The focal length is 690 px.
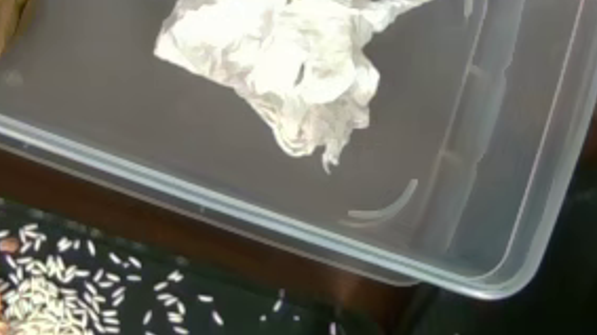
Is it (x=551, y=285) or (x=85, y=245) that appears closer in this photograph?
(x=85, y=245)

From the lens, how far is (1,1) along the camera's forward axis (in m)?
0.29

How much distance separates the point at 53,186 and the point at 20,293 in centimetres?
5.0

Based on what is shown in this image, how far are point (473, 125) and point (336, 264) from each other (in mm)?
99

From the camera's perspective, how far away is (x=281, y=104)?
0.31 meters

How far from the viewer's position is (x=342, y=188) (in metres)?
0.34

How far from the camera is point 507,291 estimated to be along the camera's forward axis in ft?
0.79

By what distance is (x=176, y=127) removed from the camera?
0.33 meters

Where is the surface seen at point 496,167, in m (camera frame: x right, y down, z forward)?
(0.089, 0.000, 0.307)

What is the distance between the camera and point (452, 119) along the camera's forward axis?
1.151ft

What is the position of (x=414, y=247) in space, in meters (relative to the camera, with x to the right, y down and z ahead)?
(0.057, 0.039, 0.339)

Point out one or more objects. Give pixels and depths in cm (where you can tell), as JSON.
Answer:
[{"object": "clear tub", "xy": [564, 129]}, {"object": "crumpled white tissue", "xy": [268, 45], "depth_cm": 29.5}]

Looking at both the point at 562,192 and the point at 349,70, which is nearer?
the point at 562,192

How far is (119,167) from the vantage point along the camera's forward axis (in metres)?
0.23

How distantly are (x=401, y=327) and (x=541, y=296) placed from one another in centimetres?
7.6

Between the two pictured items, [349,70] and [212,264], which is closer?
[349,70]

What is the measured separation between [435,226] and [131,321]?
0.15 m

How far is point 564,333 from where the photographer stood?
0.36 meters
